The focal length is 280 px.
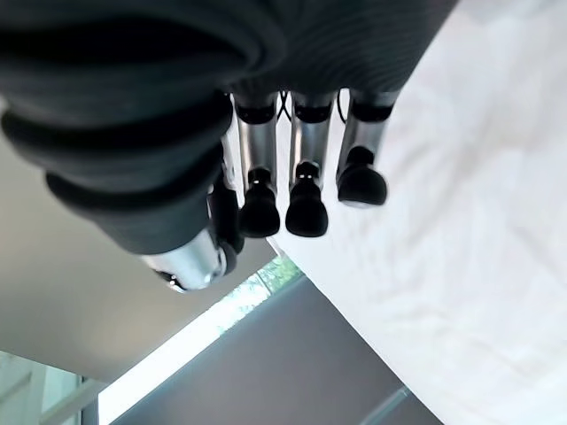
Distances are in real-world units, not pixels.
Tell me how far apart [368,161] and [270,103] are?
49 millimetres

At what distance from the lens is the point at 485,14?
136mm

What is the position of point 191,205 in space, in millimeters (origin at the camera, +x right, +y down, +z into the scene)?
(-20, -5, 70)

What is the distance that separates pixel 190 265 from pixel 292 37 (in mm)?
70

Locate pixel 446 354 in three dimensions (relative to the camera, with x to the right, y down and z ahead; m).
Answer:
(0.285, 0.208, 0.452)

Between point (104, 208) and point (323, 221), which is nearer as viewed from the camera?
point (104, 208)

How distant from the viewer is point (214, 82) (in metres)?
0.057

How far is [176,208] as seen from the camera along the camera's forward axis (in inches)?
2.65

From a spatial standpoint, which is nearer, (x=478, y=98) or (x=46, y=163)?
(x=46, y=163)

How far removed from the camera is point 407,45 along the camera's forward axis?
73 mm

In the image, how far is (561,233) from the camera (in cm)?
17.6

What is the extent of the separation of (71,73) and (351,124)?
0.329 feet

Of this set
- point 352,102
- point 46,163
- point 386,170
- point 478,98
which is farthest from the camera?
point 386,170

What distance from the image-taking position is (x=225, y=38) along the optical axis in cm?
5.1

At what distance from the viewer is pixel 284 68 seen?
7.5 centimetres

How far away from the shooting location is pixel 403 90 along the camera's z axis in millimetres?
197

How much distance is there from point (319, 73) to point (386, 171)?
0.705ft

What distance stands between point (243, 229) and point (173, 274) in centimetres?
4.2

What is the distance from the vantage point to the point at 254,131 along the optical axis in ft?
0.408

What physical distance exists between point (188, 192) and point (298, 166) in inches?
3.31

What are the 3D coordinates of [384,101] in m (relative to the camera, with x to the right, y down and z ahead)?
(0.042, -0.045, 0.102)

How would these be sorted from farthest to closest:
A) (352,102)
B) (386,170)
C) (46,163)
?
1. (386,170)
2. (352,102)
3. (46,163)

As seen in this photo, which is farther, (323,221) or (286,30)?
(323,221)
